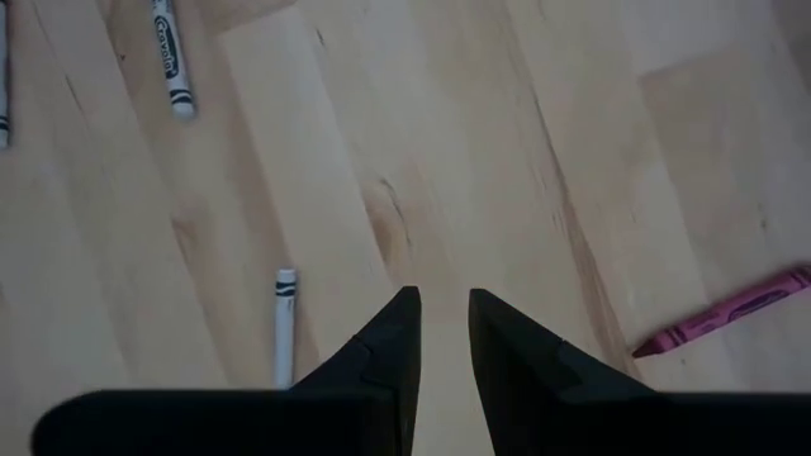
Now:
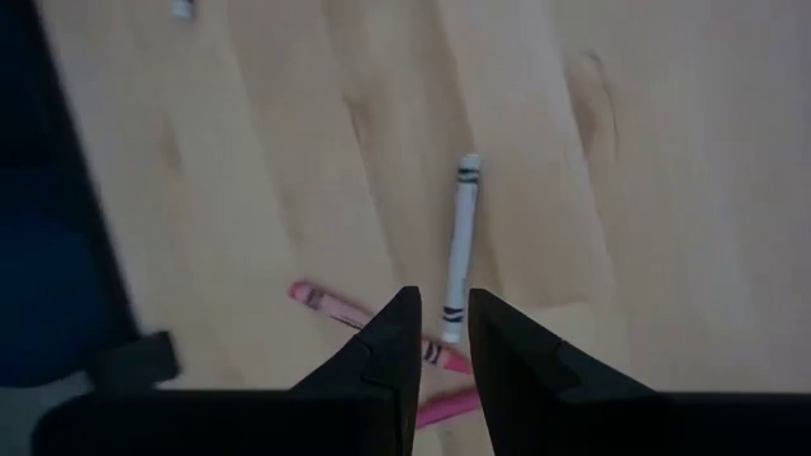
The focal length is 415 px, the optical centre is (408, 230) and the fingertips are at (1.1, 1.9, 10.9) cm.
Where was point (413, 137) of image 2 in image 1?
[236, 254]
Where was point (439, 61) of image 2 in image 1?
[255, 187]
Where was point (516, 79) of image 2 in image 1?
[322, 200]
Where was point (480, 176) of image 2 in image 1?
[297, 286]
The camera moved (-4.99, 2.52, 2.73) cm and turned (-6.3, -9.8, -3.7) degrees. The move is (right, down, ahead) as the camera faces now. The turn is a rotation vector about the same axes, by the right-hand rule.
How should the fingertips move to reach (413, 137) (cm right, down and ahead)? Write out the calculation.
Match in image 1: (236, 254)
Lens distortion: small
Without the rotation = (236, 254) rotated by (6.3, 9.8, 3.7) degrees = (315, 200)
Shift in x = 315 - 413 = -98 px
Pixels from centre = 315 - 408 = -93 px
Depth = (focal length · move right - pixels from centre · move ahead) / shift = (415 · (-4.99) - (-93) · 2.73) / (-98) = (-2070.85 - (-253.89)) / (-98) = -1816.96 / (-98) = 18.5 cm
Right of the camera = (x - centre x) · depth / focal length = (413 - 408) · 18.5 / 415 = 0.2 cm
Down from the camera = (y - centre y) · depth / focal length = (137 - 230) · 18.5 / 415 = -4.1 cm
From the fingertips = (right, down, depth) - fingertips = (0.2, -4.1, 18.5) - (1.1, 1.9, 10.9) = (-0.9, -6.0, 7.6) cm
Would closing now pinch that exact spot? no
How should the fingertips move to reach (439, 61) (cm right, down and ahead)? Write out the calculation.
Match in image 1: (255, 187)
Lens distortion: small
Without the rotation = (255, 187) rotated by (6.3, 9.8, 3.7) degrees = (334, 136)
Shift in x = 334 - 439 = -105 px
Pixels from centre = 334 - 408 = -74 px
Depth = (focal length · move right - pixels from centre · move ahead) / shift = (415 · (-4.99) - (-74) · 2.73) / (-105) = (-2070.85 - (-202.02)) / (-105) = -1868.83 / (-105) = 17.8 cm
Right of the camera = (x - centre x) · depth / focal length = (439 - 408) · 17.8 / 415 = 1.3 cm
Down from the camera = (y - centre y) · depth / focal length = (61 - 230) · 17.8 / 415 = -7.2 cm
From the fingertips = (right, down, depth) - fingertips = (1.3, -7.2, 17.8) - (1.1, 1.9, 10.9) = (0.2, -9.1, 6.9) cm
Would closing now pinch that exact spot? no
